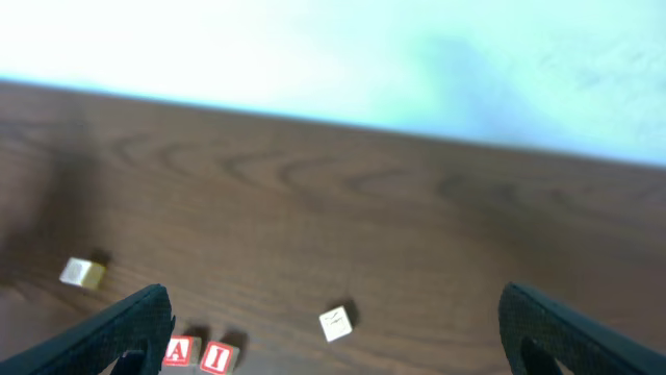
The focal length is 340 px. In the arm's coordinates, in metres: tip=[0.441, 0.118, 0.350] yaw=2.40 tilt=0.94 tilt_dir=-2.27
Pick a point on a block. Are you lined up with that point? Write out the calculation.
Block: pixel (334, 319)
Spot straight below the gripper: (344, 359)
Gap right in the picture ≈ -0.010 m
Gap up in the picture ≈ 0.042 m
Picture right, in the arm's axes = (cos(yaw), sin(yaw)) = (cos(2.40), sin(2.40)) = (-0.737, 0.675)
Picture up, in the arm's axes = (-sin(yaw), cos(yaw)) = (-0.675, -0.737)
Move = gap right × picture right + gap up × picture up = -0.010 × (-0.737, 0.675) + 0.042 × (-0.675, -0.737) = (-0.021, -0.038) m
Target = tip + move = (0.441, 0.118) + (-0.021, -0.038) = (0.420, 0.080) m
Distance to move = √((-0.021)² + (-0.038)²) = 0.043 m
Lined up (within 0.02 m)? 0.043 ≥ 0.02, so no
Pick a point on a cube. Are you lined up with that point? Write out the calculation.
Cube: pixel (221, 355)
Spot straight below the gripper: (344, 359)
Gap right in the picture ≈ -0.141 m
Gap up in the picture ≈ 0.001 m
Picture right, in the arm's axes = (cos(yaw), sin(yaw)) = (cos(2.40), sin(2.40)) = (-0.737, 0.675)
Picture up, in the arm's axes = (-sin(yaw), cos(yaw)) = (-0.675, -0.737)
Move = gap right × picture right + gap up × picture up = -0.141 × (-0.737, 0.675) + 0.001 × (-0.675, -0.737) = (0.103, -0.096) m
Target = tip + move = (0.441, 0.118) + (0.103, -0.096) = (0.544, 0.022) m
Distance to move = √(0.103² + (-0.096)²) = 0.141 m
Lined up (within 0.02 m)? 0.141 ≥ 0.02, so no
